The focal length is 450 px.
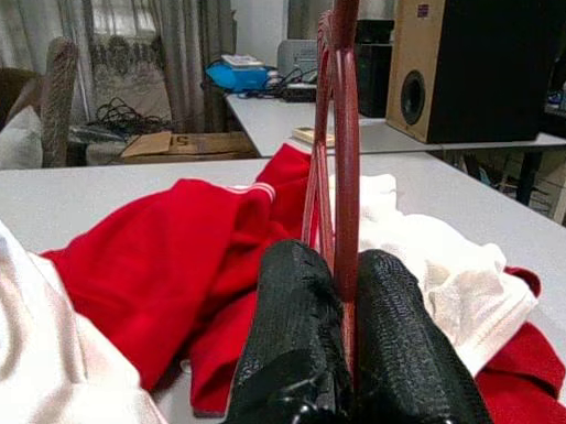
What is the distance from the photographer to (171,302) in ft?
0.889

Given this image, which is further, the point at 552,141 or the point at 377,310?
the point at 552,141

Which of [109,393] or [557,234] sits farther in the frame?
[557,234]

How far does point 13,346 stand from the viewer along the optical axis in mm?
203

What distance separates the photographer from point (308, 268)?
0.248ft

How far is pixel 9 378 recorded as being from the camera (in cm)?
19.1

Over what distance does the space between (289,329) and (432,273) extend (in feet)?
0.822

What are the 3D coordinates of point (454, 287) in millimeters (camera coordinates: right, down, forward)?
(111, 49, 285)

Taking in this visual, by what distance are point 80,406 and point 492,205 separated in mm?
555

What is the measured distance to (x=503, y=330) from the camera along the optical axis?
0.888ft

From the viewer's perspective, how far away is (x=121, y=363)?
23.1cm

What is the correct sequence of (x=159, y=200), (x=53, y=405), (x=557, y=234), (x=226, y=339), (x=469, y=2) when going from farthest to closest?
(x=469, y=2) → (x=557, y=234) → (x=159, y=200) → (x=226, y=339) → (x=53, y=405)

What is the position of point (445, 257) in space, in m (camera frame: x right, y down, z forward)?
(0.111, 0.031, 0.302)

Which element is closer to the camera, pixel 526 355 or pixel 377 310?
pixel 377 310

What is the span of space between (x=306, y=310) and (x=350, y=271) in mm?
19

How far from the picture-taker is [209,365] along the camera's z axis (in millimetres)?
248

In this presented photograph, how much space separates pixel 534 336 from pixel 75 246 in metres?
0.318

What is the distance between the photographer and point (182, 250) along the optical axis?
0.950 feet

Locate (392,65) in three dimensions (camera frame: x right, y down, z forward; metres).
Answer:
(0.242, -0.322, 0.992)

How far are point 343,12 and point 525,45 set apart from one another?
2.996ft

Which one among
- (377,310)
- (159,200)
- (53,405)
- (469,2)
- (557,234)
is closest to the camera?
(377,310)

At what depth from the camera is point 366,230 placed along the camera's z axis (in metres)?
0.313

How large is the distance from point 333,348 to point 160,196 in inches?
11.01
